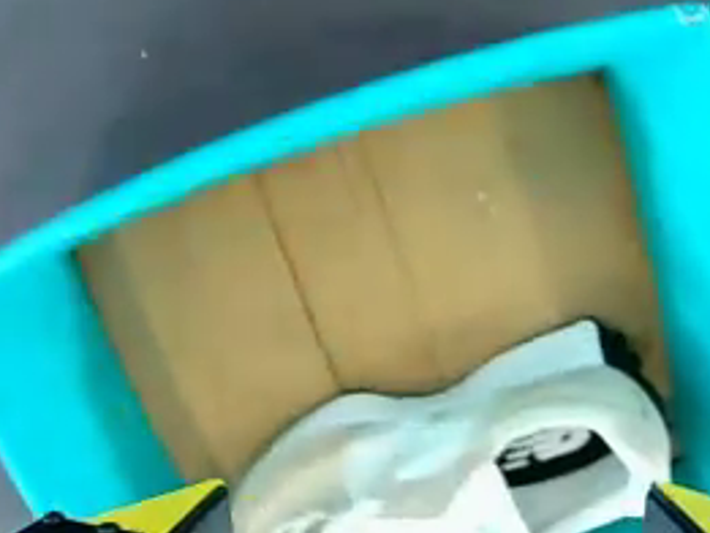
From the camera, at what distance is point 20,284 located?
30.6 centimetres

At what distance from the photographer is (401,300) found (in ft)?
1.139

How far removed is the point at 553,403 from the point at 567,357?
52mm

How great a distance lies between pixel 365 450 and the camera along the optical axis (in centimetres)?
31.4

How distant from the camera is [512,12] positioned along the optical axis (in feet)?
0.995

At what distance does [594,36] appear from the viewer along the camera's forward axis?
17.6 cm

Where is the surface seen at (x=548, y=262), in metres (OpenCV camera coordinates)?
(0.115, -0.003, 0.332)

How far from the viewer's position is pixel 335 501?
0.306 metres

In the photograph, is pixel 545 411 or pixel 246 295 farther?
pixel 246 295

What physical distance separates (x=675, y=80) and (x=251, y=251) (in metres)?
0.254

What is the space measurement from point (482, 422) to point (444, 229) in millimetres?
116

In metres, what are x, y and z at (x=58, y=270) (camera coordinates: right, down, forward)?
(-0.198, 0.002, 0.346)

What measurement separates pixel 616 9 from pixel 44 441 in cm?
41.7

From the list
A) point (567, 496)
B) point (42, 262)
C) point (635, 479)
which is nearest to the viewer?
point (635, 479)

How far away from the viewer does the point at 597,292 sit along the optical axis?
0.332 m

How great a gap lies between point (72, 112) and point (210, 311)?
16.6 centimetres

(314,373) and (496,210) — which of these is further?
(314,373)

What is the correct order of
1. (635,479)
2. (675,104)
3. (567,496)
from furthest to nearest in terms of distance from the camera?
1. (567,496)
2. (635,479)
3. (675,104)

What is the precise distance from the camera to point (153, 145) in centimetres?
34.7

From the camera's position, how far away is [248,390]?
1.224 ft

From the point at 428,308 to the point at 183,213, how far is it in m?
0.163

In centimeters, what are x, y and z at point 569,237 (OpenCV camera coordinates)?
(12.8, -1.7, 32.7)

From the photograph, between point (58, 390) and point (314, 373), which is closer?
point (58, 390)
